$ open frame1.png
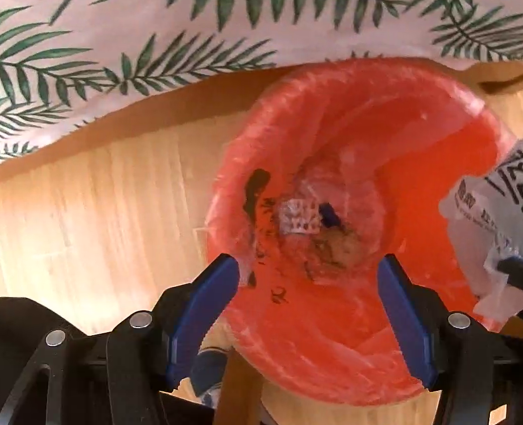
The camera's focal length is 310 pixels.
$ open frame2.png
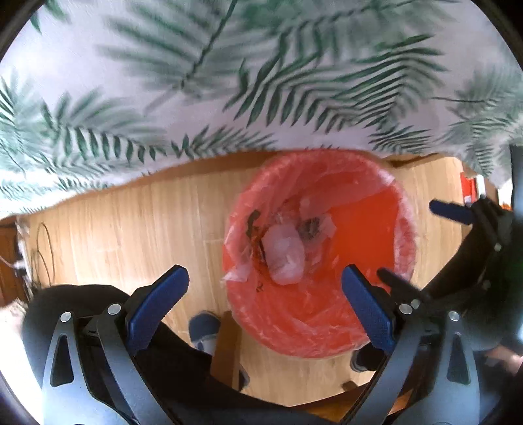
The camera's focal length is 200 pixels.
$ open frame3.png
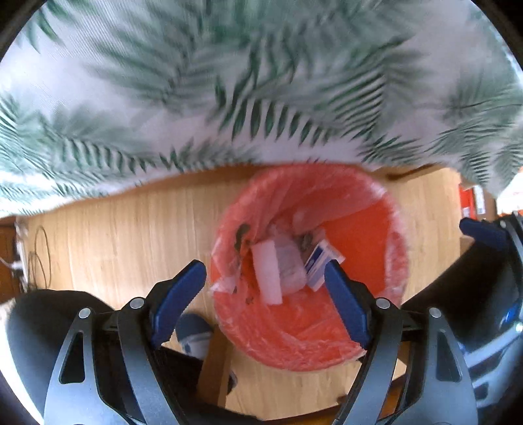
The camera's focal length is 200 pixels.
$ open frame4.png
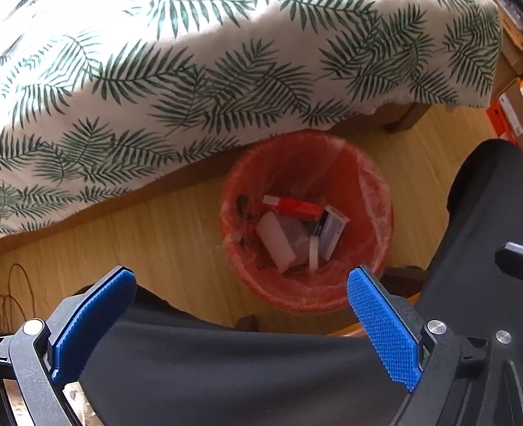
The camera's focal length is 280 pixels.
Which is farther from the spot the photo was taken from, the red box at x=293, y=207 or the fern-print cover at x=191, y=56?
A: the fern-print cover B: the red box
B: the red box
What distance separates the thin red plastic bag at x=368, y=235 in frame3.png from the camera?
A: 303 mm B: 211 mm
A: 303 mm
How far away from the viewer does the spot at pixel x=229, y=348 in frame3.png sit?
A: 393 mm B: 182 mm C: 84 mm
A: 393 mm
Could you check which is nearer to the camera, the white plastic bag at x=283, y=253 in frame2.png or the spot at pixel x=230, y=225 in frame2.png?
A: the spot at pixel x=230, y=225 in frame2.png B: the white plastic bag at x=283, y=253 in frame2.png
A: the spot at pixel x=230, y=225 in frame2.png
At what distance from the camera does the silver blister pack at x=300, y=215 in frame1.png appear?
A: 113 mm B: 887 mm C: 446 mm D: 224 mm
C: 446 mm
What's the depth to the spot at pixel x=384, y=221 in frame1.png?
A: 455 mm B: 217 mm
A: 455 mm
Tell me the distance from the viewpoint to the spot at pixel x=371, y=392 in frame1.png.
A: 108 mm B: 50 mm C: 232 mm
C: 232 mm
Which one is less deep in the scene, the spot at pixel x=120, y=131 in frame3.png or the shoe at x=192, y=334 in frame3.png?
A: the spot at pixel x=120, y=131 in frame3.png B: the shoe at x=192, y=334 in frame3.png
A: the spot at pixel x=120, y=131 in frame3.png
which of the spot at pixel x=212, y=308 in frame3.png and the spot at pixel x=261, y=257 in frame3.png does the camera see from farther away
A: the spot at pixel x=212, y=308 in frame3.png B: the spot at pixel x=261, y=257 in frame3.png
A: the spot at pixel x=212, y=308 in frame3.png
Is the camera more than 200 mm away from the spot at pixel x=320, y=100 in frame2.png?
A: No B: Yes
A: No
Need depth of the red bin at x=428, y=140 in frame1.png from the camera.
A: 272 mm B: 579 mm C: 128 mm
A: 272 mm
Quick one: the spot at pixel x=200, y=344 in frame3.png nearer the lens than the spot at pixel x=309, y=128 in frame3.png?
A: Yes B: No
B: No
